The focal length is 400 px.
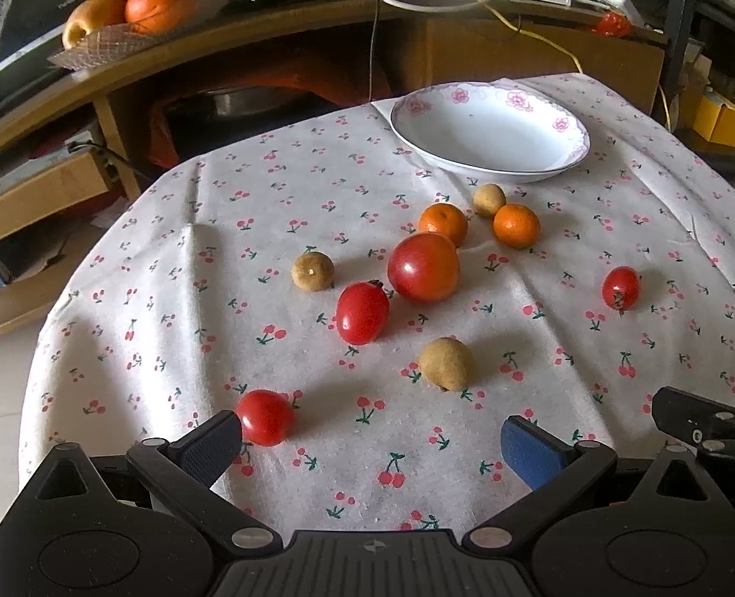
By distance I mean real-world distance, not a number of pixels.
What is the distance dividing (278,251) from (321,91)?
291mm

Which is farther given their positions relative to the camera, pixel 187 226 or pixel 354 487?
pixel 187 226

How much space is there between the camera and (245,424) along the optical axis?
18.0 centimetres

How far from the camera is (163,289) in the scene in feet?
0.863

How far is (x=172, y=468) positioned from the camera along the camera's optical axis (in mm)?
79

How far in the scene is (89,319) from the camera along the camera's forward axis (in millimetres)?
279

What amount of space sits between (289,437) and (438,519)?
0.084 metres

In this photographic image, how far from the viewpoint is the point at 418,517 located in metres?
0.164

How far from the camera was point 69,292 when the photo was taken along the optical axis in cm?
29.6

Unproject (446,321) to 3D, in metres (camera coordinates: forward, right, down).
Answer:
(0.232, 0.045, 0.013)

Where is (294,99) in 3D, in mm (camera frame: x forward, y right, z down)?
(501, -99, -273)

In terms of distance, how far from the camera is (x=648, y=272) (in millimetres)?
242

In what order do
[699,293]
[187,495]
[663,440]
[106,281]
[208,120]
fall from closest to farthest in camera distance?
1. [187,495]
2. [663,440]
3. [699,293]
4. [106,281]
5. [208,120]

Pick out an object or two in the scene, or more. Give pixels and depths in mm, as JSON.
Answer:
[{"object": "white bowl", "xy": [489, 134], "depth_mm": 353}, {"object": "matt cherry-print cloth", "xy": [429, 447], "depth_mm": 185}, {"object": "tomatoes", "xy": [422, 266], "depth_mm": 215}]

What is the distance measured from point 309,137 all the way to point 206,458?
1.136 feet

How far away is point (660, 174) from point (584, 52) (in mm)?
277

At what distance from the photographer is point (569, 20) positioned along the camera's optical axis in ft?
1.396

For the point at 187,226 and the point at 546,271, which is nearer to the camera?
the point at 546,271
